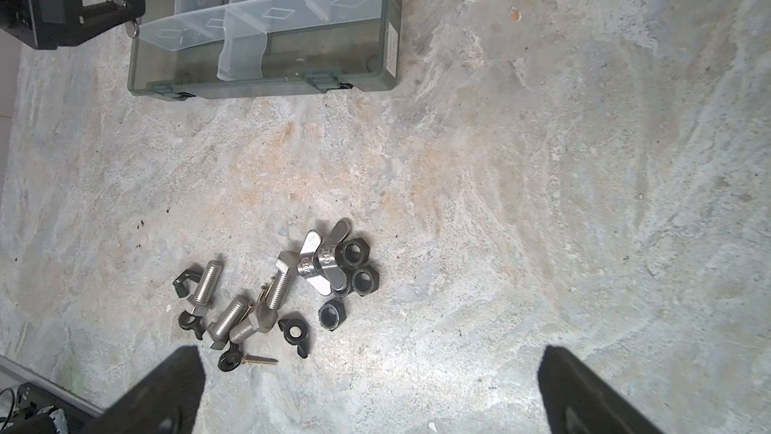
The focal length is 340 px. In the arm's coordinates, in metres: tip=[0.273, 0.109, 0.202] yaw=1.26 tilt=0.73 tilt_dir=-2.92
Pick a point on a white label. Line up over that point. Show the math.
White label: at (391, 36)
Spot straight below the gripper: (468, 272)
Gap right in the image ≈ -0.047 m
Gap up in the image ≈ 0.172 m
Image right, in the arm's axes = (cos(yaw), sin(yaw)) = (cos(1.26), sin(1.26)) = (0.306, 0.952)
Image up, in the arm's axes = (-sin(yaw), cos(yaw)) = (-0.952, 0.306)
Move = gap right * image right + gap up * image up = -0.047 * (0.306, 0.952) + 0.172 * (-0.952, 0.306) = (-0.178, 0.008) m
Goal = tip + move = (0.273, 0.109) + (-0.178, 0.008) = (0.095, 0.117) m
Length of the move = sqrt((-0.178)^2 + 0.008^2) = 0.178 m
Lined up to begin with (within 0.02 m)? 0.178 >= 0.02, so no
